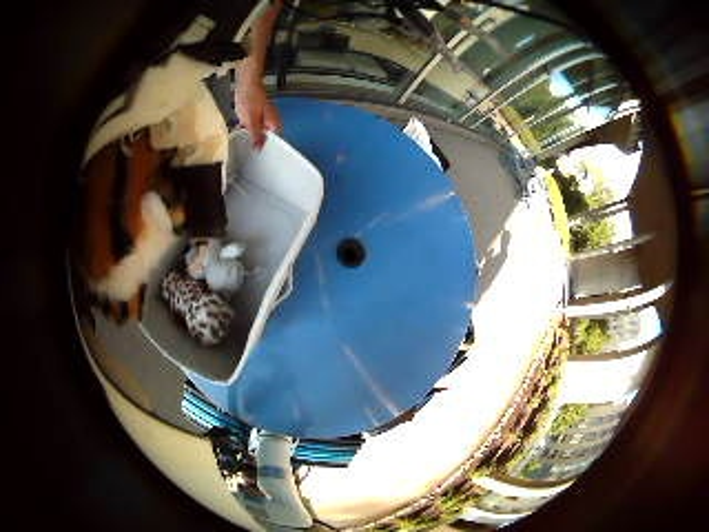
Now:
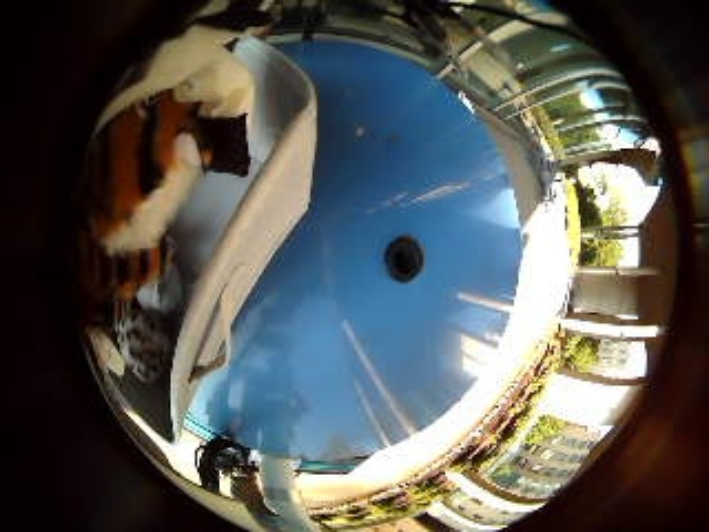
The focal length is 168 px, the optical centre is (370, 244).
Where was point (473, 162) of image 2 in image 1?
[408, 179]
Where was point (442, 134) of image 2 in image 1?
[378, 163]
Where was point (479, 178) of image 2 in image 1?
[415, 190]
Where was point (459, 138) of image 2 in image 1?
[395, 163]
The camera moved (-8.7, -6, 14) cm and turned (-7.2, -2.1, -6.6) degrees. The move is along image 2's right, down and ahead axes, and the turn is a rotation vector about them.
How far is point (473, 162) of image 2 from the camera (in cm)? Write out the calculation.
Match in image 1: (408, 179)
Lens distortion: too large to triangulate
Depth ≈ 36.1 cm
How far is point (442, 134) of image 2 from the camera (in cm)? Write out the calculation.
Match in image 1: (378, 163)
Lens distortion: too large to triangulate
Depth ≈ 32.1 cm
